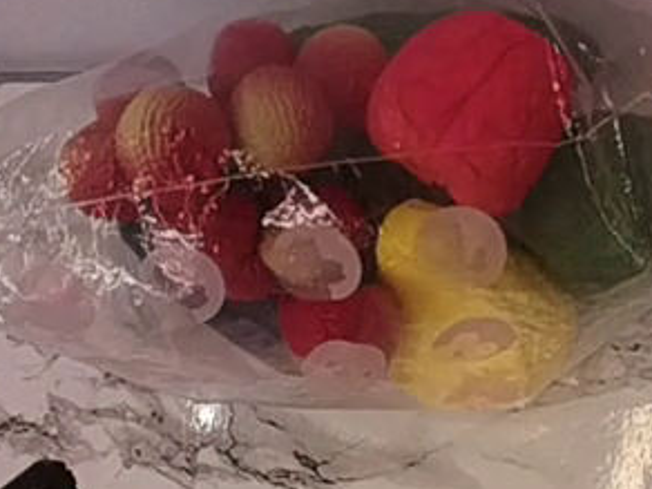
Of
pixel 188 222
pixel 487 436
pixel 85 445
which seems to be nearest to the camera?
pixel 188 222

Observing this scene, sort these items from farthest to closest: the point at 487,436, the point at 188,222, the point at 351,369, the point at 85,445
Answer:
the point at 85,445
the point at 487,436
the point at 351,369
the point at 188,222

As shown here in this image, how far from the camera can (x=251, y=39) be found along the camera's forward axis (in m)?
0.268

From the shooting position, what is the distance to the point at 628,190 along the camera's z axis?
22.0 centimetres

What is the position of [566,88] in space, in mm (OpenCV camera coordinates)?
(77, -49, 235)

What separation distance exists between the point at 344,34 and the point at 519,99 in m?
0.074

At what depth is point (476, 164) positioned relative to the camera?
232 mm

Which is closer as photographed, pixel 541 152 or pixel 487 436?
pixel 541 152

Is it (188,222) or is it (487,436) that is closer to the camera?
(188,222)

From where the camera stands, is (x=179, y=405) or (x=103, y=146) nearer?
(x=103, y=146)

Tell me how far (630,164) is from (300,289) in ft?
0.360

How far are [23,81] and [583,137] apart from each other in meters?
0.476

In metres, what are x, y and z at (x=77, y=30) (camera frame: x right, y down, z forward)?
(-0.171, -0.140, 0.490)

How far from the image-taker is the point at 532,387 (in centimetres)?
26.2

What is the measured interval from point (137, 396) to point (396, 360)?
19.4 centimetres

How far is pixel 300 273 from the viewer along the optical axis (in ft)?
0.782

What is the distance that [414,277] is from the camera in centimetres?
23.5

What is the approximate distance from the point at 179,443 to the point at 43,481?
287 mm

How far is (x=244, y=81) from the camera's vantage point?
0.248 m

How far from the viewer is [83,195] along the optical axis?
0.236 m

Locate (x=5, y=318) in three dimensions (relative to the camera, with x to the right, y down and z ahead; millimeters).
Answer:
(-103, 26, 234)

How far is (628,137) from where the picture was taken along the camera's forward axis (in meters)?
0.229

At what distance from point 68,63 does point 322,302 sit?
384 mm
